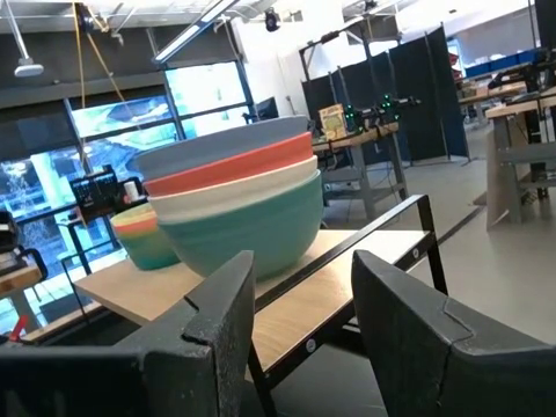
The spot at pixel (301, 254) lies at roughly 0.32 m from the camera.
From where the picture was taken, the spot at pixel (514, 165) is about 2.78 m away.
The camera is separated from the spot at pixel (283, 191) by 0.28 m.
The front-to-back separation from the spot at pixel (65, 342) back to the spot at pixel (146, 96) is 4.10 m.
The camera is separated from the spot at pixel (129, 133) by 4.67 m.
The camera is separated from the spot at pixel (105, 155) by 4.53 m.
